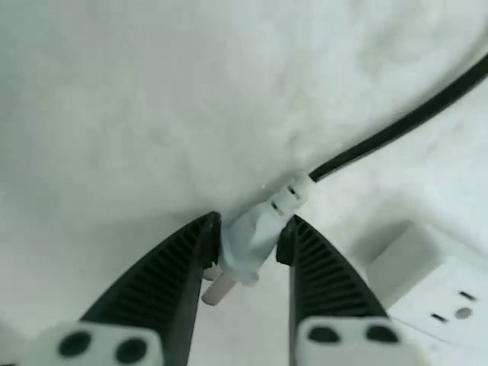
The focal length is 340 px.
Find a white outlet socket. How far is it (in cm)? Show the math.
Pixel: (429, 280)
Edge pixels: (416, 328), (458, 241)
Apparent span = √((458 − 416)² + (328 − 241)²) = 97 px
True span ≈ 3.6 cm
Distance = focal length × true span / apparent span = 340 × 3.6 / 97 = 12.6 cm
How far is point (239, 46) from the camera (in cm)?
10.1
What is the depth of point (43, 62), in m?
0.103
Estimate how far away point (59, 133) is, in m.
0.113
